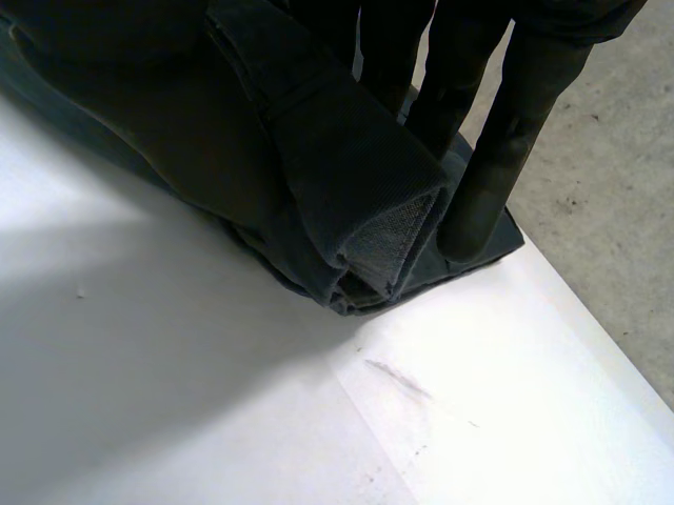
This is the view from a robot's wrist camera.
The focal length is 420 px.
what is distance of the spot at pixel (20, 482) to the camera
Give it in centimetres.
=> 10 centimetres
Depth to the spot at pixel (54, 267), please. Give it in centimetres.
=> 13 centimetres
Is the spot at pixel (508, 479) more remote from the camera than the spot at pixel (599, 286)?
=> no
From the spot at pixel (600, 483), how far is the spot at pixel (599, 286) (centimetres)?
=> 40 centimetres
